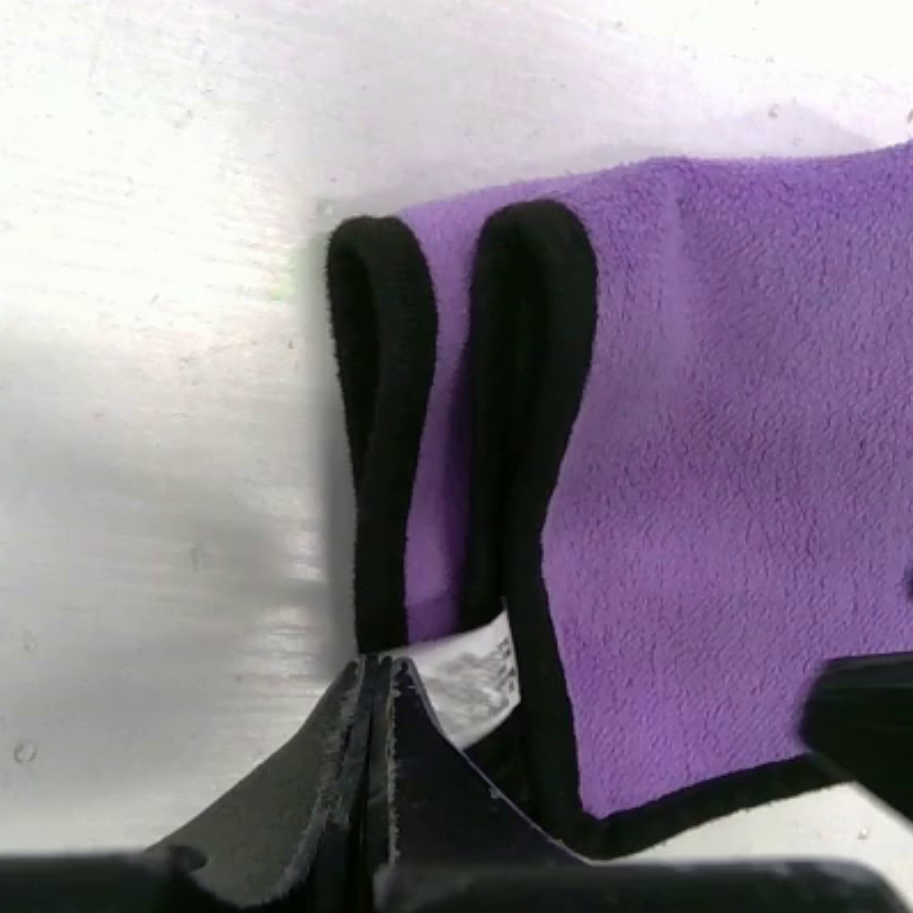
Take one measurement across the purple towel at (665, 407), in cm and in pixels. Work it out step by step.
Actual span ≈ 14.5 cm
Opposite edges: (646, 164), (700, 821)
Span in the image = sqrt((700 - 646)^2 + (821 - 164)^2) = 659 px
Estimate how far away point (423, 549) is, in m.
0.17
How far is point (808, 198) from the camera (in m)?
0.18
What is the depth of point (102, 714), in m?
0.17
